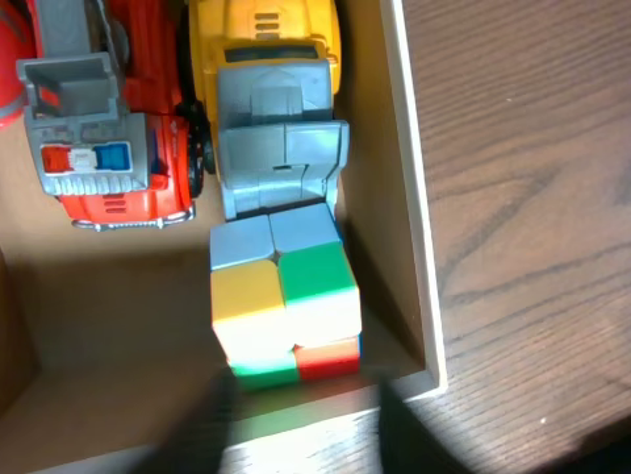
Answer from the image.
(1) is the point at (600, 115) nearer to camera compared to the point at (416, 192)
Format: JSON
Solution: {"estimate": false}
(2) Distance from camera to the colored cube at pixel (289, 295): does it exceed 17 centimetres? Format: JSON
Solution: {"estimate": false}
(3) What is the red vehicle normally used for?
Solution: Playing with as a toy
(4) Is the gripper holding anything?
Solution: No, the blurry gripper fingers look empty.
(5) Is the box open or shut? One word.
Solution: Open
